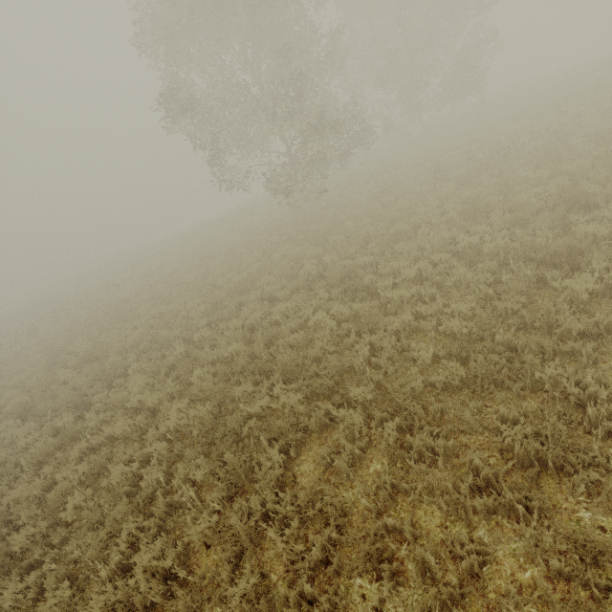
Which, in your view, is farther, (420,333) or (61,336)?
(61,336)

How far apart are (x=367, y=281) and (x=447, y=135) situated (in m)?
18.6

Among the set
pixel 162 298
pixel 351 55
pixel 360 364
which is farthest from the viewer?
pixel 351 55

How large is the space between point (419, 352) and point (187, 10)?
19.7m

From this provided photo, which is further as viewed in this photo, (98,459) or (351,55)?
(351,55)

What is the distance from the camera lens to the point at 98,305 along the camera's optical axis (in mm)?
18844

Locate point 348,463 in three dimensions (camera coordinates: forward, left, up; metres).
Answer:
(4.37, -0.61, -2.25)

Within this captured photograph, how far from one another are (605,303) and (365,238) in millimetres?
7476

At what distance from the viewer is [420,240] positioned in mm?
9391

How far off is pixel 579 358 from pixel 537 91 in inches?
1030

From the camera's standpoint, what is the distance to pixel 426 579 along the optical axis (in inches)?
124

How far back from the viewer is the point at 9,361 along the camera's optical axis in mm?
15156

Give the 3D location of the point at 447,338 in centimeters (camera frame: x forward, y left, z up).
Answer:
(596, -275, -64)

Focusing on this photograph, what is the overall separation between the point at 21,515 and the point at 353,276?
8.83 meters

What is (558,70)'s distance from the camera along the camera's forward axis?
27.4 metres

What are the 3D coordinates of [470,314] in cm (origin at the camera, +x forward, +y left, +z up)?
(576, -310, -15)

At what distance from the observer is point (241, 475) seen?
461cm

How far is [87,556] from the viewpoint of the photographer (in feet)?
14.7

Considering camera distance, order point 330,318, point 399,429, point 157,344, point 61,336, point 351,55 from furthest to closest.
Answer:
point 351,55
point 61,336
point 157,344
point 330,318
point 399,429

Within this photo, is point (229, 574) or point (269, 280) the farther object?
point (269, 280)

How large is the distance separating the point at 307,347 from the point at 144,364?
5.55 m

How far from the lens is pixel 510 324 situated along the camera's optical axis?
5.47 meters
